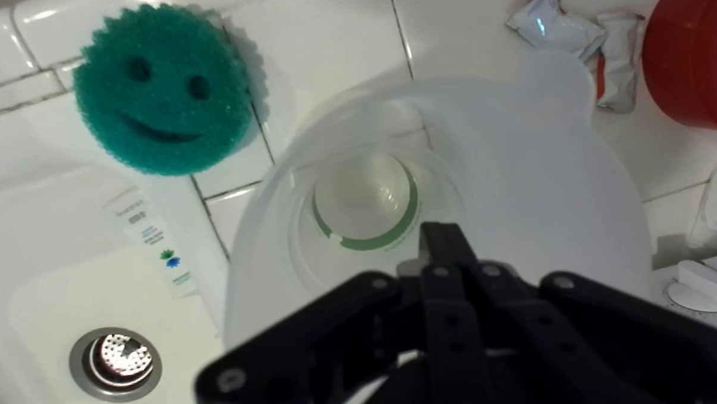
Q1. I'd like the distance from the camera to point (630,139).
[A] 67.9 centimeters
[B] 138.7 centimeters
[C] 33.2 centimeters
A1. C

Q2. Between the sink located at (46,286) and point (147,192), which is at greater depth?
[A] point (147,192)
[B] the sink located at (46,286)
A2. B

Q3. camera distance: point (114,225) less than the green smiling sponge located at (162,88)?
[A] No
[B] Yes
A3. A

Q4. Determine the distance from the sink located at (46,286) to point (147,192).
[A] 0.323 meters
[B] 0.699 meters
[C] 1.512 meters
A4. A

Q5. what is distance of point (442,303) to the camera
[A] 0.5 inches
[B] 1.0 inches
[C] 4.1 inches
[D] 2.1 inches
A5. C

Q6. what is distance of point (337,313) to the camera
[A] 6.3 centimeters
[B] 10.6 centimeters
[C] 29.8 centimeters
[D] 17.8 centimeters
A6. B

